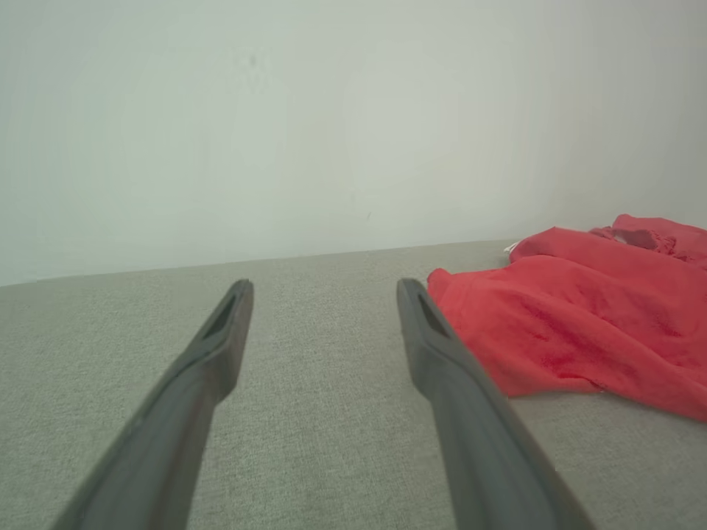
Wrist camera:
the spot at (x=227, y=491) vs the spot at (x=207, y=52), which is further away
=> the spot at (x=207, y=52)
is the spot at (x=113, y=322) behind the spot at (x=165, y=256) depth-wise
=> no
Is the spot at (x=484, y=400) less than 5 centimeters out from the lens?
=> no
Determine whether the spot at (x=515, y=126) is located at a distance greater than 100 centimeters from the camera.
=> no
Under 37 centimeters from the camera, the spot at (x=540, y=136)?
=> no
